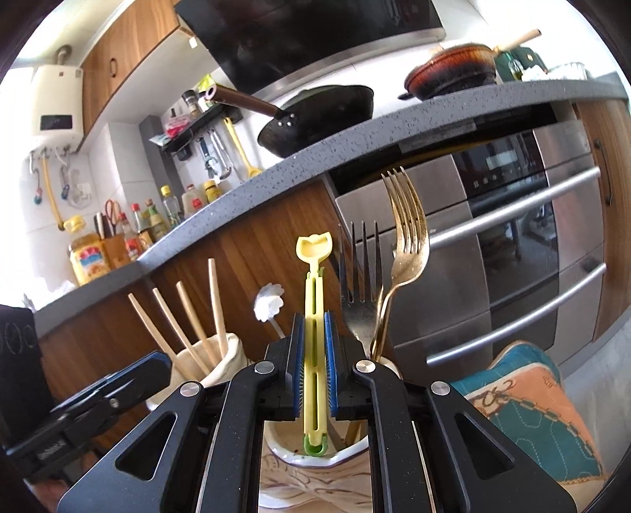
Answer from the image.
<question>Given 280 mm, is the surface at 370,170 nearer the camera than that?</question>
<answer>No</answer>
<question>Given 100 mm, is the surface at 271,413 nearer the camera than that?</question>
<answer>Yes</answer>
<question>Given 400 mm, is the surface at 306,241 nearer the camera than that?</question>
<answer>Yes</answer>
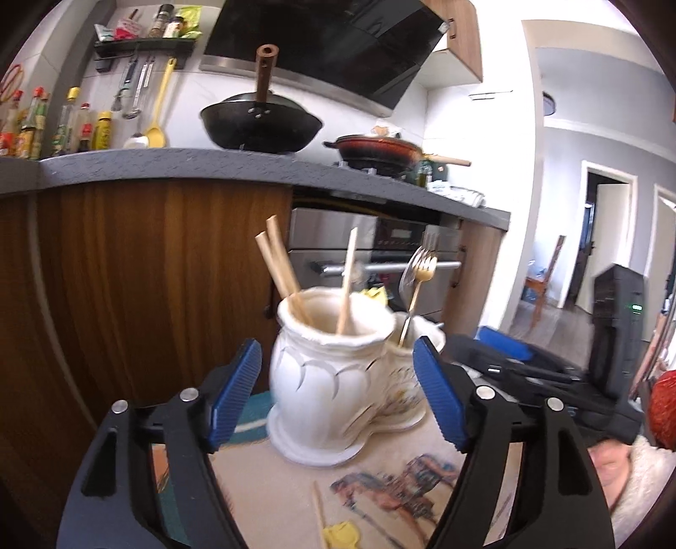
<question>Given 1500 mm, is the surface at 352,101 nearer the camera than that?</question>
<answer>Yes</answer>
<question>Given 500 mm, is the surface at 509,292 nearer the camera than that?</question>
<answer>No</answer>
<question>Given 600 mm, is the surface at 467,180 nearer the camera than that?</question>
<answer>No</answer>
